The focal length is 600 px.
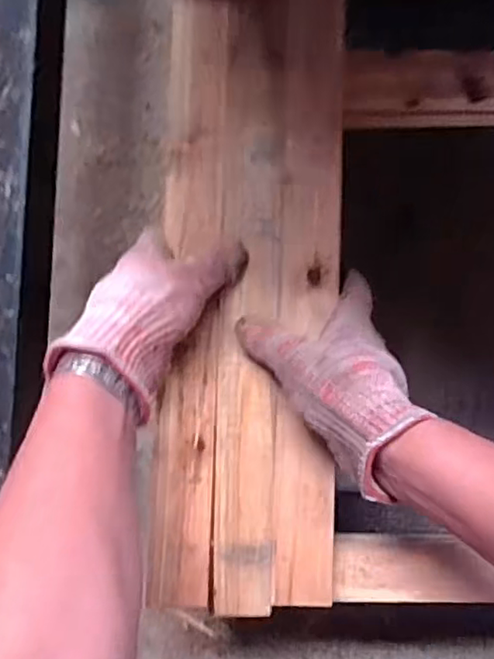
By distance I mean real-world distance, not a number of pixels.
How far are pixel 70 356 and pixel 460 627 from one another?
17.09 inches

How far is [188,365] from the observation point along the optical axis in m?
0.426

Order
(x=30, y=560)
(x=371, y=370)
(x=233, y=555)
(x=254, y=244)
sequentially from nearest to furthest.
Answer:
1. (x=30, y=560)
2. (x=371, y=370)
3. (x=233, y=555)
4. (x=254, y=244)

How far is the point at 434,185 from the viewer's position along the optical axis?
577mm

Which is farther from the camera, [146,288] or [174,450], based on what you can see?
[174,450]

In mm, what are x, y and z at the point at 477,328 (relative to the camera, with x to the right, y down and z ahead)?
(231, -1, 574)

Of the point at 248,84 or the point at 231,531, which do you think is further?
the point at 248,84

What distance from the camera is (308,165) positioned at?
0.443 metres

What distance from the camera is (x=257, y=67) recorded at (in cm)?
46.5

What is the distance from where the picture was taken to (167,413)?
16.66 inches

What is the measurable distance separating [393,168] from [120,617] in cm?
46.1

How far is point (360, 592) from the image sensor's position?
406 mm

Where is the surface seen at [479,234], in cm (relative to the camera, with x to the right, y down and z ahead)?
(23.0, -9.2, 57.2)

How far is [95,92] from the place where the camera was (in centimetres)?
71.2

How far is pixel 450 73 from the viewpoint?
47.7cm

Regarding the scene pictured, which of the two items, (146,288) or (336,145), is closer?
(146,288)

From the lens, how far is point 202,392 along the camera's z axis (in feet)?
1.381

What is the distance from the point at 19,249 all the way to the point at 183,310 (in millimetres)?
177

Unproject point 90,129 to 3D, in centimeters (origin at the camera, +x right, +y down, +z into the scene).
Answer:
(-15.9, -20.7, 70.4)

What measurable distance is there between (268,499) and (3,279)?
25.8 cm

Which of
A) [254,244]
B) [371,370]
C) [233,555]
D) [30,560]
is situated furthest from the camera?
[254,244]

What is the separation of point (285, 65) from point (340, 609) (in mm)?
469

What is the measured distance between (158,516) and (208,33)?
1.145 feet
